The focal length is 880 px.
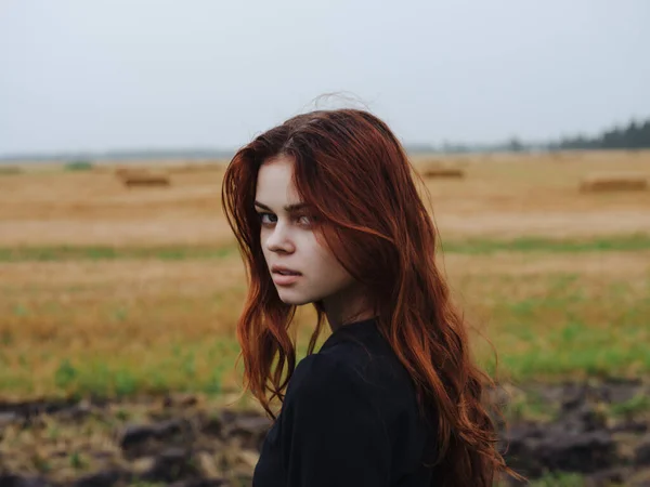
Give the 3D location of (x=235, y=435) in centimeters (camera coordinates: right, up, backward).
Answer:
(-58, -124, -568)

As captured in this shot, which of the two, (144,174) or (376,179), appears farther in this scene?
(144,174)

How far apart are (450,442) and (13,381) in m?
5.85

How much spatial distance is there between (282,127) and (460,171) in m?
30.8

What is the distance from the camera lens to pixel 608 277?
12211 mm

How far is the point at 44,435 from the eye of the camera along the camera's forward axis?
5.73 meters

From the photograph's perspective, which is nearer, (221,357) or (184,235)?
(221,357)

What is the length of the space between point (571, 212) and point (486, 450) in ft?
76.2

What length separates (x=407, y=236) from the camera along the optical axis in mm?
1724

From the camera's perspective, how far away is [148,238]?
19188 millimetres

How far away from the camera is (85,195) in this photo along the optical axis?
2802 centimetres

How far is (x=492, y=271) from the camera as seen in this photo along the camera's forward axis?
1304 cm

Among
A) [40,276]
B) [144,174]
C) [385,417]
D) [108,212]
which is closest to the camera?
[385,417]

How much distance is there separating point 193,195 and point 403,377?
26.4m

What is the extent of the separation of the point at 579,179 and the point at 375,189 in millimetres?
29918

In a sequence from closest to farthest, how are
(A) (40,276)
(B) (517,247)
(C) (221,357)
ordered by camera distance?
(C) (221,357), (A) (40,276), (B) (517,247)

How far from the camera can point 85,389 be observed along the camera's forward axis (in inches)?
268

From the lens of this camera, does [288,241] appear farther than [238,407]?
No

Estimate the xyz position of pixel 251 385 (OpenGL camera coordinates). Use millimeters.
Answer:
(-169, -329, -2037)

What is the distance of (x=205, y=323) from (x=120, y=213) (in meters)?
15.9

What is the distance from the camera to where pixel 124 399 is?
6625 millimetres

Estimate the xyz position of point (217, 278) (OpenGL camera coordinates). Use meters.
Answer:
(-1.55, -0.51, -12.70)

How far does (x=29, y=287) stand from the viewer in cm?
1202
